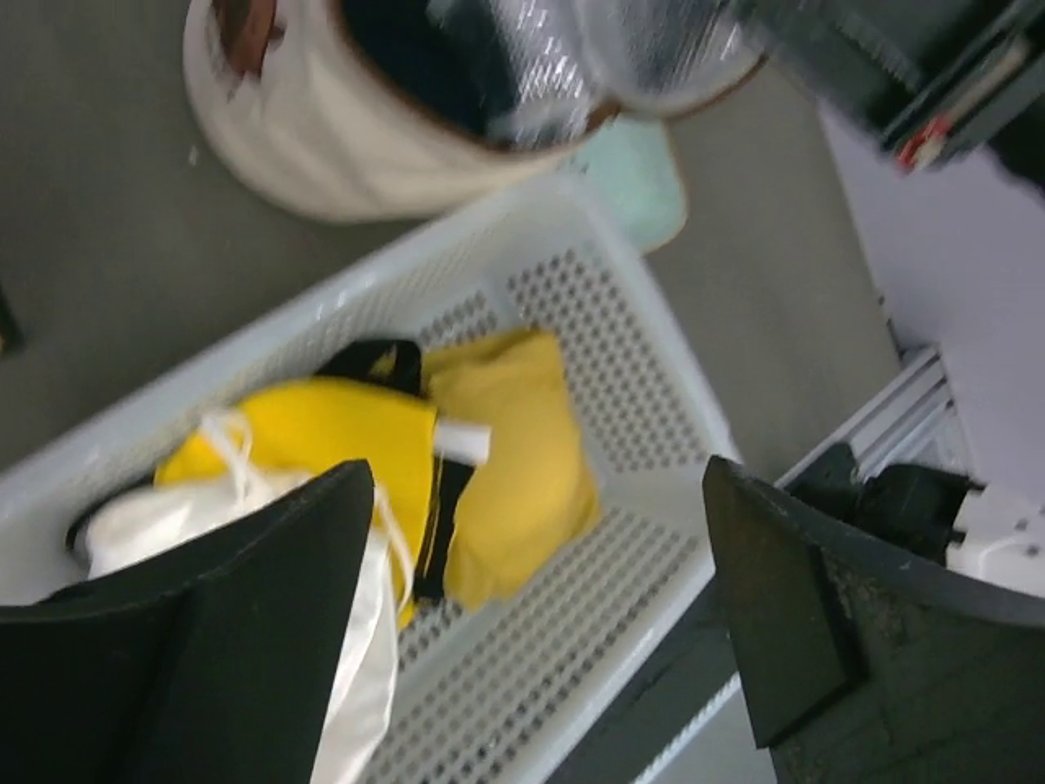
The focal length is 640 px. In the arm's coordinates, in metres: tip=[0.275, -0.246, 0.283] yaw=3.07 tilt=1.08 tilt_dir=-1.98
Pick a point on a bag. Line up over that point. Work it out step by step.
Bag: at (329, 138)
Where the gripper would land: (306, 470)
Error right in the picture: about -0.019 m, after correcting for the viewing angle (in raw pixels, the point is right of the landing spot)
Error up in the picture: about 0.146 m
Picture right, in the arm's axes = (cos(yaw), sin(yaw)) = (cos(3.07), sin(3.07)) = (-0.997, 0.072)
Picture up, in the arm's axes = (-sin(yaw), cos(yaw)) = (-0.072, -0.997)
Move = error right * picture right + error up * picture up = -0.019 * (-0.997, 0.072) + 0.146 * (-0.072, -0.997) = (0.008, -0.147) m
New position = tip + move = (0.275, -0.246) + (0.008, -0.147) = (0.283, -0.393) m
Distance to move = sqrt(0.008^2 + (-0.147)^2) = 0.147 m
Lined up already (within 0.02 m)? 0.147 >= 0.02, so no
